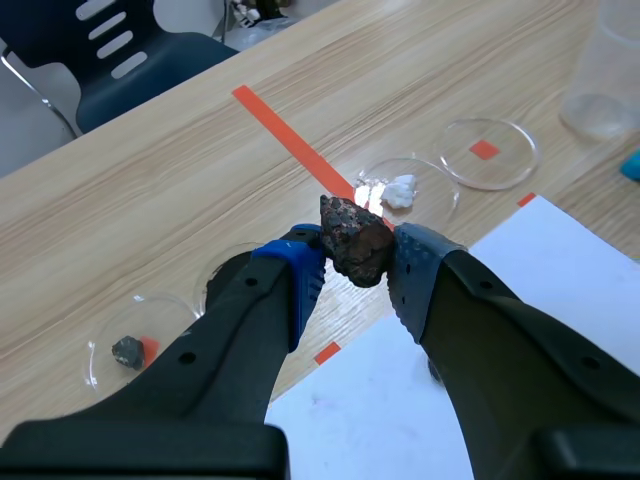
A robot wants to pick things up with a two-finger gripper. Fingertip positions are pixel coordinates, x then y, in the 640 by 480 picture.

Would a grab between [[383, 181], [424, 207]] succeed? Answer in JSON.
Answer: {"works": true}

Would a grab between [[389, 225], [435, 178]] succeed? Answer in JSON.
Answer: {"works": false, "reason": "slips"}

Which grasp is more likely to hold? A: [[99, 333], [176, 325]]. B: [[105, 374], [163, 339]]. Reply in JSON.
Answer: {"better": "B", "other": "slips"}

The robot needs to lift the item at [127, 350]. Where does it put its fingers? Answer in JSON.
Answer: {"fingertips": [[119, 380], [152, 330]]}

